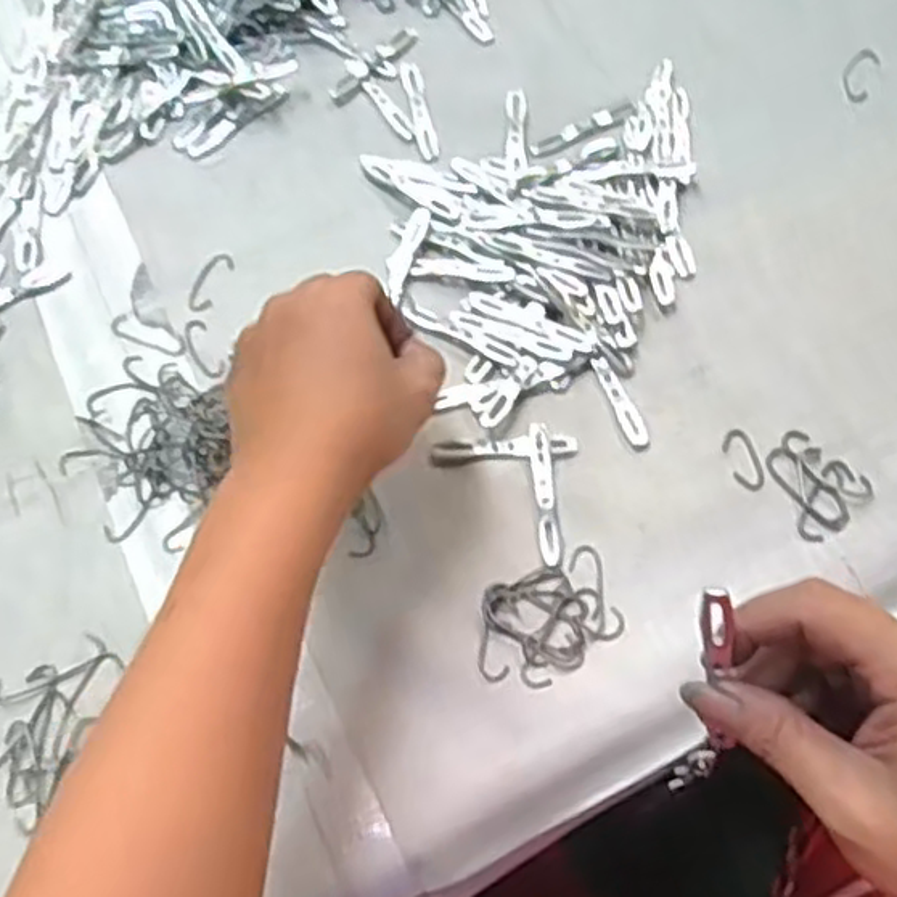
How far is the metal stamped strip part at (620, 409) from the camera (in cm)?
48.7
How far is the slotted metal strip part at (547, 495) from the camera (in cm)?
46.7
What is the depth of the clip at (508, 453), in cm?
47.5
